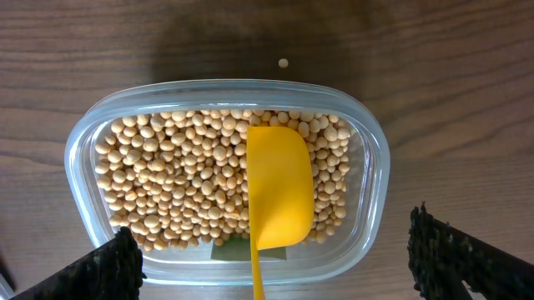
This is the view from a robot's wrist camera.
How far left/right, up/down and in/out from the fingertips is the scoop at x=279, y=166?
Answer: 0.007 m to the right / 0.009 m up / 0.043 m forward.
